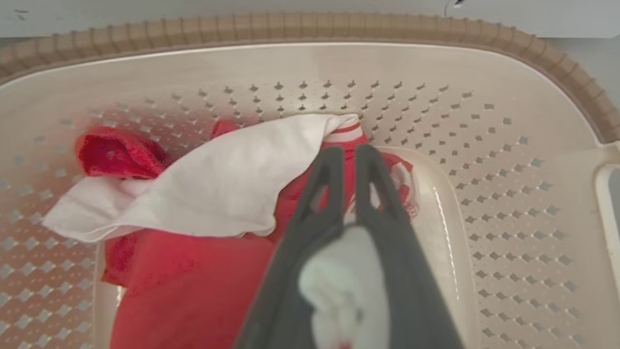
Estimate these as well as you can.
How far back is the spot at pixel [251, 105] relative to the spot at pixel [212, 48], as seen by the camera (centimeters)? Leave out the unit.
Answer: 4.9
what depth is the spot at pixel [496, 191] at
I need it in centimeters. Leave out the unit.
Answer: 25.3
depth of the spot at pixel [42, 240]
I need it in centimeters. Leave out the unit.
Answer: 23.9
